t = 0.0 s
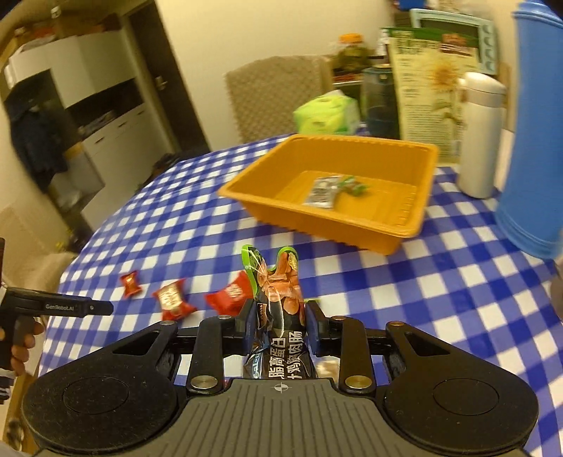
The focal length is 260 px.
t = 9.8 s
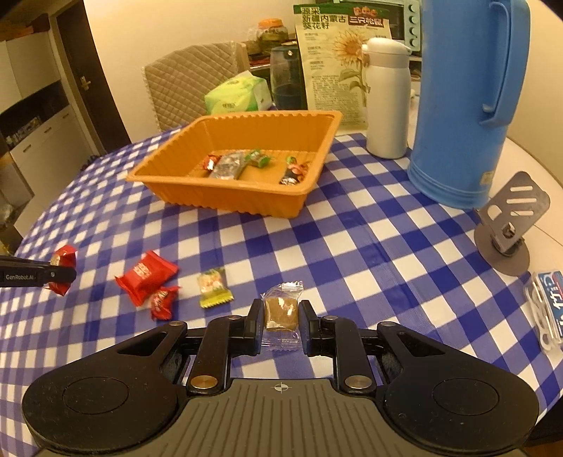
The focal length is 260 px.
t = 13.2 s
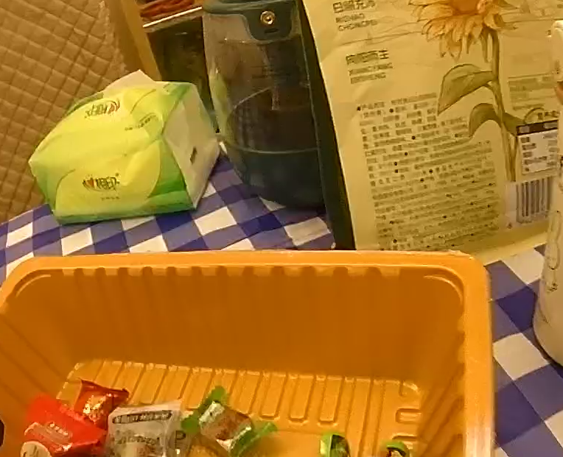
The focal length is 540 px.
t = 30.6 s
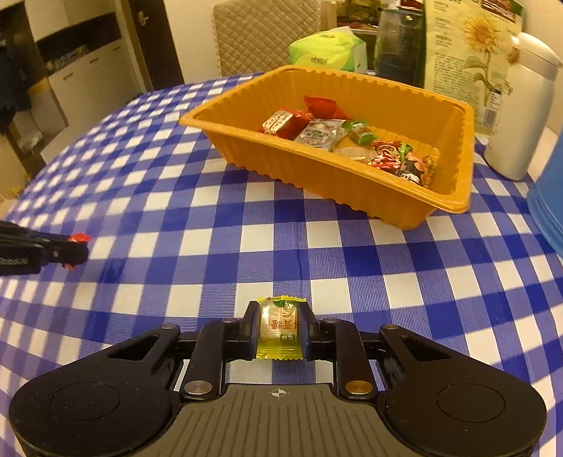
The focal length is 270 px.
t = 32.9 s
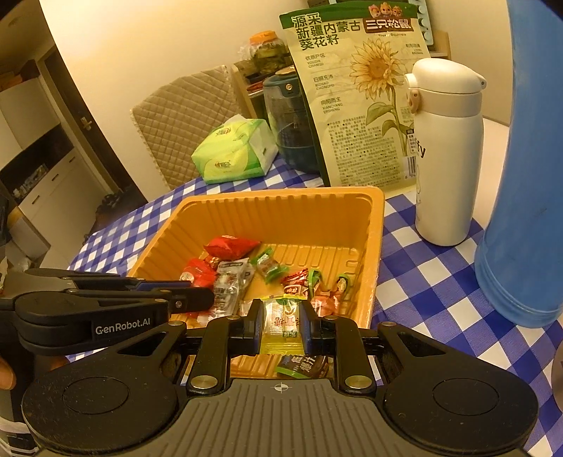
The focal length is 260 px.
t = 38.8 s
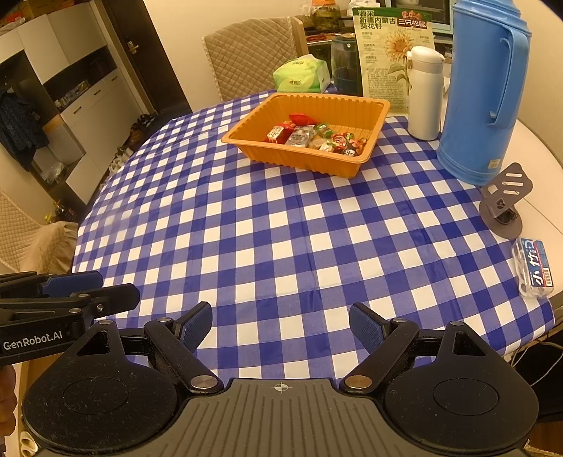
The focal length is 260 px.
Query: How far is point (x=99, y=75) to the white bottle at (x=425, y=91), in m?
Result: About 3.179 m.
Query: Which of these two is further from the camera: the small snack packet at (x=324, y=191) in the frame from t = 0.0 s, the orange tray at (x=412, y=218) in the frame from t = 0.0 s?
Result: The small snack packet.
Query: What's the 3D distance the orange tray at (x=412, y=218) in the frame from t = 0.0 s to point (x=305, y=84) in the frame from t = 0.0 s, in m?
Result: About 1.000 m.
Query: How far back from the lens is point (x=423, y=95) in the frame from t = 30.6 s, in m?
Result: About 0.271 m.
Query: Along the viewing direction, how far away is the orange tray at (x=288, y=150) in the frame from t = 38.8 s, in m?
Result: About 0.414 m.
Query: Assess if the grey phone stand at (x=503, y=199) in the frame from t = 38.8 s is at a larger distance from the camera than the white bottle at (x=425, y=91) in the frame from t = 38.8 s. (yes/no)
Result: No.
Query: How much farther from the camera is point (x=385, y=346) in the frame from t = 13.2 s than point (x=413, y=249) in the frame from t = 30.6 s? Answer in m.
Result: 0.063 m.
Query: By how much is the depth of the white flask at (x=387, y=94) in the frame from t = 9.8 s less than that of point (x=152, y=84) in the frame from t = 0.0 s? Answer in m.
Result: 2.202 m.
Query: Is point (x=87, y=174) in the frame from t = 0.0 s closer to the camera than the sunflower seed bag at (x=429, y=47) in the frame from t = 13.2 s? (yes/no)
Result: No.
